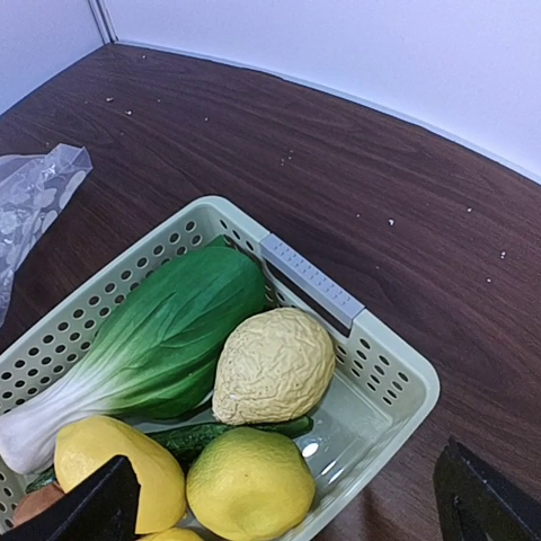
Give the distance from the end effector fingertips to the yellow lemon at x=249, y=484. 0.101m
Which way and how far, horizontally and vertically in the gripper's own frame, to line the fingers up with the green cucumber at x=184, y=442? left by 0.066m / down by 0.108m
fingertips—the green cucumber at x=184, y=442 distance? 0.161m
